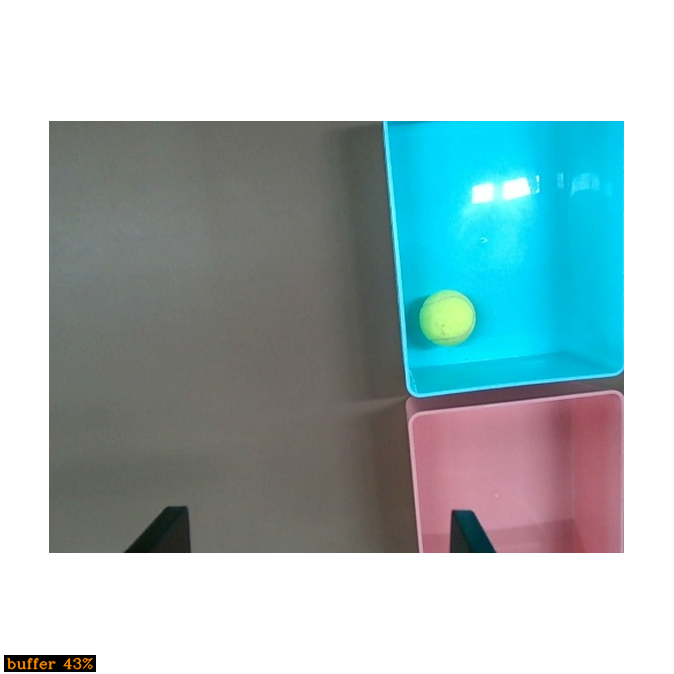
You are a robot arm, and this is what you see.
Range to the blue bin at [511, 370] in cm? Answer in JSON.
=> {"value_cm": 50.0}
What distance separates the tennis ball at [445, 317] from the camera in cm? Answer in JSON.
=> {"value_cm": 50.7}
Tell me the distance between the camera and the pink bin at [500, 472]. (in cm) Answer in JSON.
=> {"value_cm": 58.0}
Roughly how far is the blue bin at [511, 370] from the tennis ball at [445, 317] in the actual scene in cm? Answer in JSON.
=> {"value_cm": 9.7}
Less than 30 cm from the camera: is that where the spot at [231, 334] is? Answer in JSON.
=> {"value": false}
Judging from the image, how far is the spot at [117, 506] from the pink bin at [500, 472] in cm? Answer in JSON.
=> {"value_cm": 51.8}
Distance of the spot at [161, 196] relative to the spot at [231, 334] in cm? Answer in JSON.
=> {"value_cm": 18.3}
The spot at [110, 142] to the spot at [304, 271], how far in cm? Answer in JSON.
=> {"value_cm": 27.0}
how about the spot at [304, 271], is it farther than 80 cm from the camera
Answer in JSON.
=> {"value": false}
